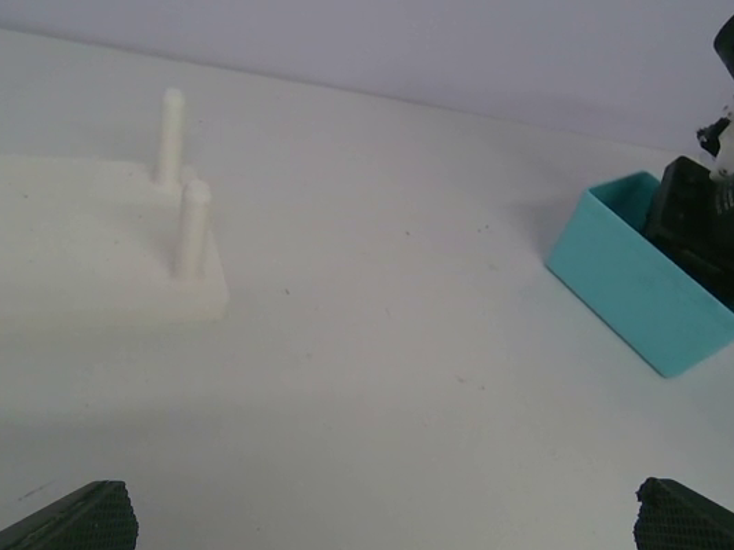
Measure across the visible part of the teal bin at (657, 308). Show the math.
Physical size ≈ 13.6 cm
Edges: (580, 200), (720, 348)
Size in the image = √((720 − 580)² + (348 − 200)²) = 204 px
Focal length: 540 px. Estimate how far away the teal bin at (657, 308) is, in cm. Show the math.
Depth = focal length × physical size / size in the image = 540 × 13.6 / 204 = 36.0 cm
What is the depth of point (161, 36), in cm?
43.9
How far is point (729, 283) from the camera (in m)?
0.36
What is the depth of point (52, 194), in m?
0.29
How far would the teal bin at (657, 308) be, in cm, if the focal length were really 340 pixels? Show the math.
Depth = focal length × physical size / size in the image = 340 × 13.6 / 204 = 22.7 cm
